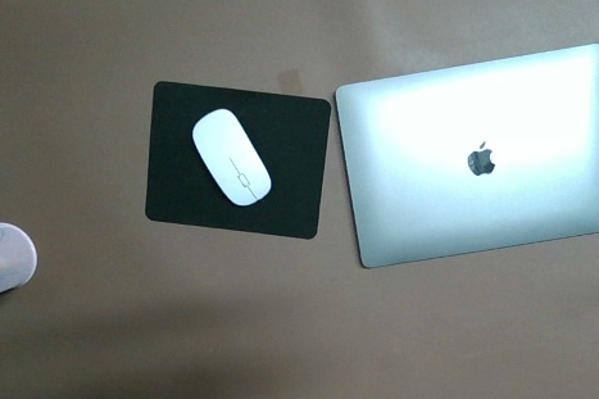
Thinking about the actual objects, which is larger, the white mouse or the silver-grey laptop?
The silver-grey laptop
The silver-grey laptop is fixed in place; which horizontal direction should the white mouse be shifted to reach it?
Right
